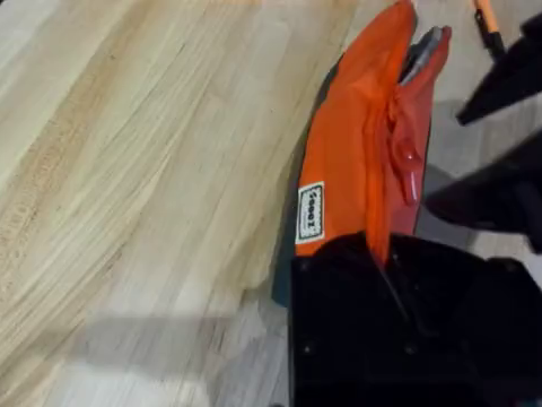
(1) Give me the depth of the surface at <475, 126>. Answer in cm. Number only.
Solution: 34.9
(2) The surface at <31, 263> — depth (cm)? Number only.
Solution: 26.3
(3) Checking: how far is the surface at <473, 135> from my camera right now (cm)? Number only.
Solution: 34.5
(4) I need to know which is nearer the camera, the surface at <94, 27> or the surface at <136, 260>.
Solution: surface at <136, 260>
(5) Please compare the surface at <198, 170> and the surface at <320, 43> and say which is nearer to the camera.
Solution: surface at <198, 170>
(6) Say how far the surface at <31, 263> is from the surface at <136, 260>. Answer in cm. Number only.
Solution: 6.3
(7) Please estimate how far the surface at <198, 170> lies from the surface at <320, 43>. Answer in cm. Number only.
Solution: 16.2
